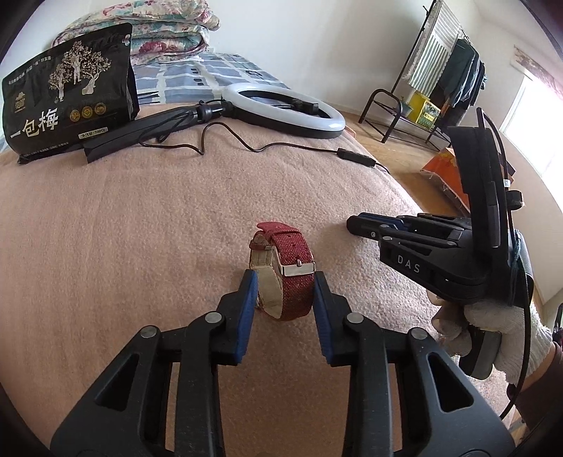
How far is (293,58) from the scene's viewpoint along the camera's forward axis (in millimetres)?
1231

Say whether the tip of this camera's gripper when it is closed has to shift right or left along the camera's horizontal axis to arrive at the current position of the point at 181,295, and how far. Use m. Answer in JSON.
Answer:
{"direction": "left", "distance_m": 0.065}

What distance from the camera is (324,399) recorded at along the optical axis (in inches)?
4.00

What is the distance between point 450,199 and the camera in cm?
118.6

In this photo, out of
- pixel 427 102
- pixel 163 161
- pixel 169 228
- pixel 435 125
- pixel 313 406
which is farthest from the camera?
pixel 435 125

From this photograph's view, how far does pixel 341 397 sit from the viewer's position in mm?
104

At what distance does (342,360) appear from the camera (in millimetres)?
62

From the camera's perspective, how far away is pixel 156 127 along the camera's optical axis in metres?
0.22

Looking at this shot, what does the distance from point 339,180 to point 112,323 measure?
27.8cm

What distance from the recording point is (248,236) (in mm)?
173

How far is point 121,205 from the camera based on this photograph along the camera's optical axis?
6.07 inches

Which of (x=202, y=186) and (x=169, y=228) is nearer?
(x=169, y=228)

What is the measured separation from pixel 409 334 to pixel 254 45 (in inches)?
61.65

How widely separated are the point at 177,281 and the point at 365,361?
12.4 cm

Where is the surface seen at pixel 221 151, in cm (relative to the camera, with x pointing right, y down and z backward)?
(-7.2, -8.3, -24.2)

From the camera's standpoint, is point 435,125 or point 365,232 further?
point 435,125

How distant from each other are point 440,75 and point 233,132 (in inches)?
83.32

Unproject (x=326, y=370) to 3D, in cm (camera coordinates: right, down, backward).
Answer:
(2.9, 9.8, -11.6)

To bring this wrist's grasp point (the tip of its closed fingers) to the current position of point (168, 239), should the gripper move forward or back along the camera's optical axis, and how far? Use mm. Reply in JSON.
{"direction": "forward", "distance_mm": 19}

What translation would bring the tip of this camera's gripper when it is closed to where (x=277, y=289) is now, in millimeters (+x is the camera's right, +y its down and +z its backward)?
(-3, 11, -10)

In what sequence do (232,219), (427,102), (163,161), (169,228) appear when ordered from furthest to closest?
(427,102)
(163,161)
(232,219)
(169,228)

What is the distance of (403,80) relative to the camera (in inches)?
50.51

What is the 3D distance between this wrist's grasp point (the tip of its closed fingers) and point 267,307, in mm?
22

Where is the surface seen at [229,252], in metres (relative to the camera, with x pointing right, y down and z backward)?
(-0.039, 0.024, -0.159)

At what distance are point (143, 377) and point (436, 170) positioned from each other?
1.66 meters

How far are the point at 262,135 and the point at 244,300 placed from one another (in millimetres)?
260
